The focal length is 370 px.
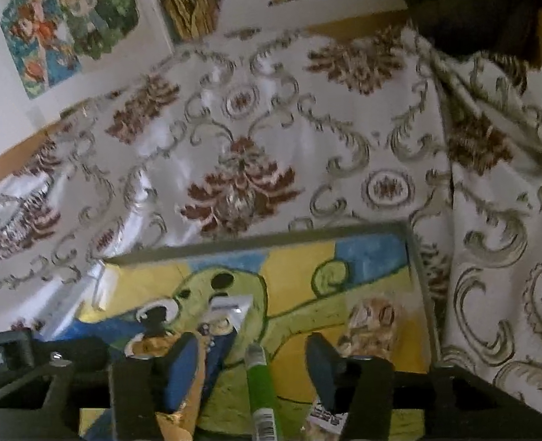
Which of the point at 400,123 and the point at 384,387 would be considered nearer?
the point at 384,387

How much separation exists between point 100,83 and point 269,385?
111.2 cm

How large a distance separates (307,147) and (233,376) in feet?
1.137

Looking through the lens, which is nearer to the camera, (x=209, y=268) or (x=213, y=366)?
(x=213, y=366)

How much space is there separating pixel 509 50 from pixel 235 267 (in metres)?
0.572

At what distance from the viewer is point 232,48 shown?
2.200ft

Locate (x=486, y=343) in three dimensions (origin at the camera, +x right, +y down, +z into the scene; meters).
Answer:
(0.145, 0.078, 0.210)

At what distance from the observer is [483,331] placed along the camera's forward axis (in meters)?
0.216

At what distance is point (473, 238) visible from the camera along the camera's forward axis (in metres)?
0.276

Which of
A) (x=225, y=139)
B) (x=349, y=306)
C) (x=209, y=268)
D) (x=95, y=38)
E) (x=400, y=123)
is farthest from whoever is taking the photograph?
(x=95, y=38)

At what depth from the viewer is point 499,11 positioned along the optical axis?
1.527 feet

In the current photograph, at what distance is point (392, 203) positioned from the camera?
0.398 metres

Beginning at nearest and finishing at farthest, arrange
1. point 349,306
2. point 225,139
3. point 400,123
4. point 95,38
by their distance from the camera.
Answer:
point 349,306 → point 400,123 → point 225,139 → point 95,38

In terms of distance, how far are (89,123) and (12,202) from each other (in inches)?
14.07

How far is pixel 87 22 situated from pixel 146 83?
51.2 centimetres

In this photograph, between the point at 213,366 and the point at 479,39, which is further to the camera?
the point at 479,39

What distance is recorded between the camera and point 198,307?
348 mm

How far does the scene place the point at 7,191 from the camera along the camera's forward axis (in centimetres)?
62.3

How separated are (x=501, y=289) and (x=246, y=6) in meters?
0.976

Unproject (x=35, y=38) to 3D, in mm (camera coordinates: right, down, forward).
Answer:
(-760, -620, 951)

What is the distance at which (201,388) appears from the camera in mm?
242

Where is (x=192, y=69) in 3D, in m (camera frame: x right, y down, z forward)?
(-0.146, -0.289, 0.664)

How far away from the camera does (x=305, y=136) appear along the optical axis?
0.531 m
